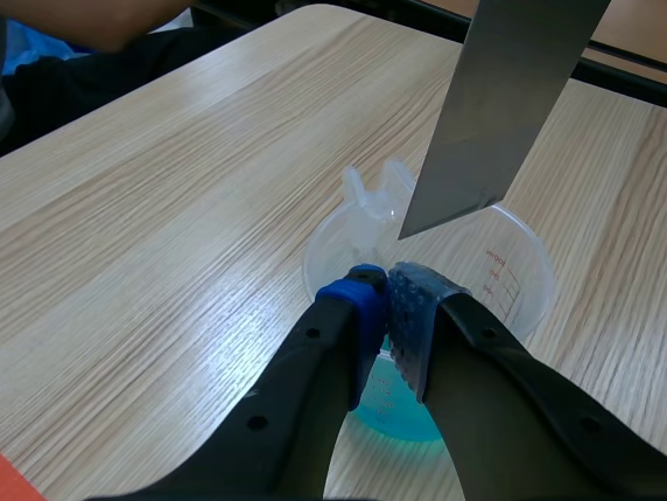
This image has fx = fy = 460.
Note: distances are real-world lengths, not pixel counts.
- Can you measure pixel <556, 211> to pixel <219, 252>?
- 23.9 cm
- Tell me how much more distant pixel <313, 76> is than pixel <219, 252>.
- 15.5 cm
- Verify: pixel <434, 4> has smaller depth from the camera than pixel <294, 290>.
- no
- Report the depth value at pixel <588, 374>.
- 24.1 cm
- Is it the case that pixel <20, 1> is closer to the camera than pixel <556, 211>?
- no
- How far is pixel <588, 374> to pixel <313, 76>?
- 35.4 cm
